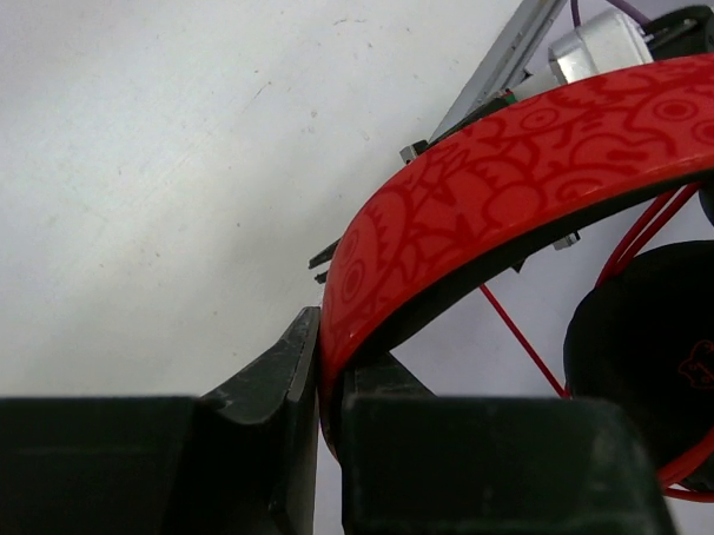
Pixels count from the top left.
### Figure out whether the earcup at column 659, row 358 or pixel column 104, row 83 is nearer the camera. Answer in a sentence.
Of the two, pixel column 104, row 83 and the earcup at column 659, row 358, the one nearest the camera is the earcup at column 659, row 358.

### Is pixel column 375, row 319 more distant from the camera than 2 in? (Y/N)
Y.

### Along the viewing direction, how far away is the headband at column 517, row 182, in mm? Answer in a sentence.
The headband at column 517, row 182 is at a depth of 79 mm.

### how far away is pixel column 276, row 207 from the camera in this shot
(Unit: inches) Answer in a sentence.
Relative to the camera, pixel column 276, row 207 sits at a depth of 16.3 in.

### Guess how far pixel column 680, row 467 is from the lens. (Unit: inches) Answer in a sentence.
Measured from the camera, pixel column 680, row 467 is 5.4 in away.

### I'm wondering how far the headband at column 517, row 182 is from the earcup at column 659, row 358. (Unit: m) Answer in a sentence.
The distance separating the earcup at column 659, row 358 and the headband at column 517, row 182 is roughly 0.117 m.

